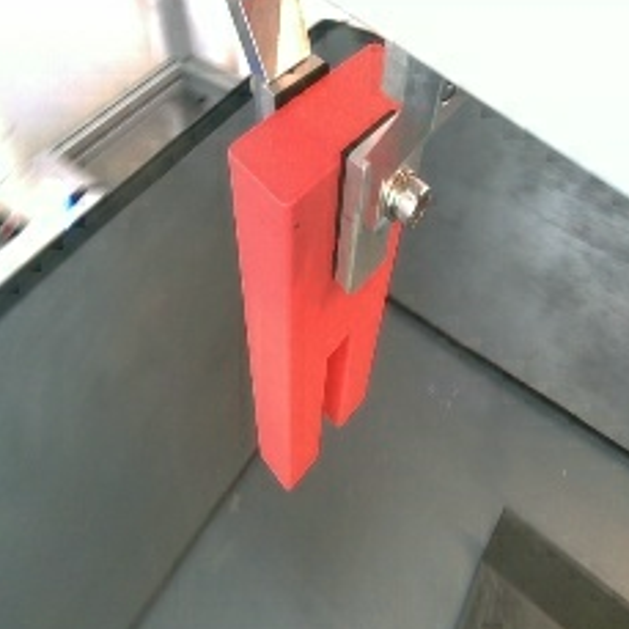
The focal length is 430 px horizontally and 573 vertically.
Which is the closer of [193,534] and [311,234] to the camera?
[311,234]

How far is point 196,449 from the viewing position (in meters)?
0.39

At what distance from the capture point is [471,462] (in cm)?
41.6

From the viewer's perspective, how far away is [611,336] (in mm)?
414

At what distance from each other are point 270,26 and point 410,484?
354mm

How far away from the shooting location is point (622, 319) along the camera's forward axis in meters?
0.41

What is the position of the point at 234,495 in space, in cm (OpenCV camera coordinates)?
(-7.6, 13.0, 40.6)

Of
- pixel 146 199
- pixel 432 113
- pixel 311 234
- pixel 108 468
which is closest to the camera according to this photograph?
pixel 432 113

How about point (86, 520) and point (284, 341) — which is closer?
point (284, 341)

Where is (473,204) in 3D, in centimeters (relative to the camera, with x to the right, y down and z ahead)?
(17.1, -8.9, 47.0)

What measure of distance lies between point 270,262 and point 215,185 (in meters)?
0.30

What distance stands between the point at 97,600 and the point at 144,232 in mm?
230

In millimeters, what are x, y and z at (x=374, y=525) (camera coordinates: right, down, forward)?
(54, 143, 389)

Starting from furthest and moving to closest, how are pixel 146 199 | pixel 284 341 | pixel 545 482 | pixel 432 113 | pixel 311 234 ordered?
1. pixel 545 482
2. pixel 146 199
3. pixel 284 341
4. pixel 311 234
5. pixel 432 113

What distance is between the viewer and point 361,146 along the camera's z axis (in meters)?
0.12

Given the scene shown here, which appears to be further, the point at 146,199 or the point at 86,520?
the point at 146,199

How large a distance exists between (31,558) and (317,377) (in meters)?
0.27

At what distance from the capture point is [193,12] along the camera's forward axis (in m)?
0.85

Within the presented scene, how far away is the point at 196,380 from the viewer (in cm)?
38.9

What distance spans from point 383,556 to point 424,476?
71 millimetres

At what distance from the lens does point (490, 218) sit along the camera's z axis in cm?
46.2

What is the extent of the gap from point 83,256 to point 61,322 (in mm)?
44

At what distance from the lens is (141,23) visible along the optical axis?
854mm
